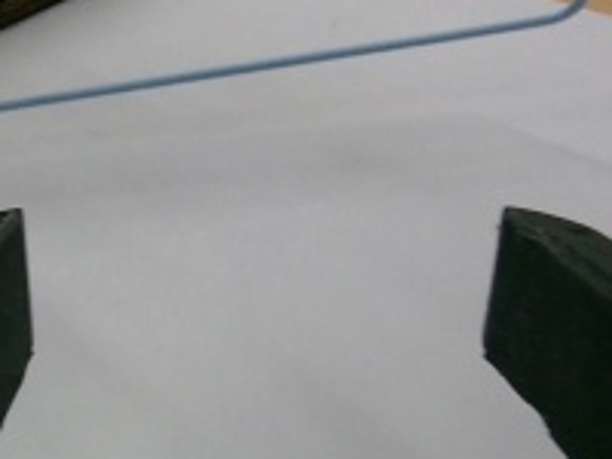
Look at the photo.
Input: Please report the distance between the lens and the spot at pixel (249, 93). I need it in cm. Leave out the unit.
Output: 34.2
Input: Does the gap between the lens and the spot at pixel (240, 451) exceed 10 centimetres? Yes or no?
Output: yes
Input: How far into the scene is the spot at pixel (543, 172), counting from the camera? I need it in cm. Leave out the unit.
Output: 29.6
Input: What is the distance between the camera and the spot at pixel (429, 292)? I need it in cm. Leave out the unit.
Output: 25.0
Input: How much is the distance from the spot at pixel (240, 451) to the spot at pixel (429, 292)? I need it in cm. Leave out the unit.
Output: 9.0
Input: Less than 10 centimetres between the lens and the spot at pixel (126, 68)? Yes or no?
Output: no
